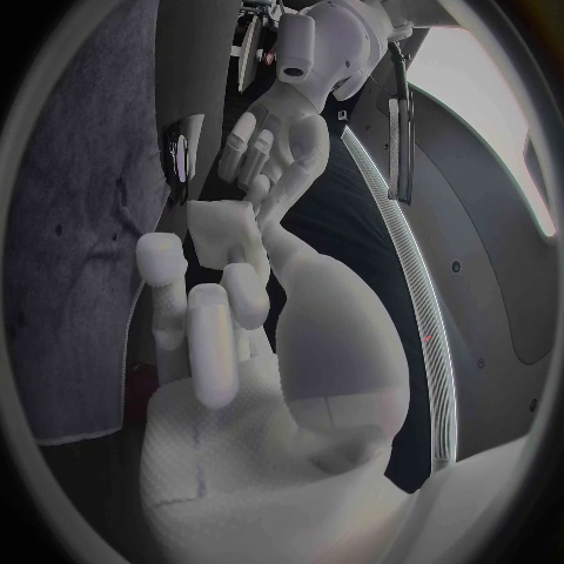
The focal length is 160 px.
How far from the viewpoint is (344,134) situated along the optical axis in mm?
1876

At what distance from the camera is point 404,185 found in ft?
1.52

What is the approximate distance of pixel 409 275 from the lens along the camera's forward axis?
105.5 cm

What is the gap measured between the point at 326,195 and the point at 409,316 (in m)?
1.02

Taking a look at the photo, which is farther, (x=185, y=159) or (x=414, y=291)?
(x=414, y=291)

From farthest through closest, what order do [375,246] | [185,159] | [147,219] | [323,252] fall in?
[375,246]
[323,252]
[185,159]
[147,219]

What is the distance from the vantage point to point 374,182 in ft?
4.70

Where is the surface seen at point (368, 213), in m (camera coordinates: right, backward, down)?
(0.833, -1.264, -0.504)

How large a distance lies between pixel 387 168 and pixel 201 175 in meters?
1.82

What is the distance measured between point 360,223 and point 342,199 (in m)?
0.23

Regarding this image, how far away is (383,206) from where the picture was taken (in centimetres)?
132.3

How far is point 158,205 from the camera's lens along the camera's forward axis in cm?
20.5

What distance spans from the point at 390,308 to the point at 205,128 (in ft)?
4.11

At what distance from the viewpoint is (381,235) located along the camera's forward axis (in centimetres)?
119.9

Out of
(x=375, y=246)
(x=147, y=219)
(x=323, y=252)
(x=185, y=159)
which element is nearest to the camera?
(x=147, y=219)

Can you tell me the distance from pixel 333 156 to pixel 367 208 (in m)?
0.66

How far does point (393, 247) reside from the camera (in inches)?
47.07

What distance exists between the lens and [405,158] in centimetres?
42.0

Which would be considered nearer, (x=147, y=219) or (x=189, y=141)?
(x=147, y=219)

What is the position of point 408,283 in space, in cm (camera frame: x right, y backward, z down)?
(108.6, -104.8, 1.6)

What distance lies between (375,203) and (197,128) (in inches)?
66.03

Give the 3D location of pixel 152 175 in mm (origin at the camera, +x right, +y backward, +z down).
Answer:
(-187, -169, -126)

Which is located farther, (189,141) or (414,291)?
(414,291)
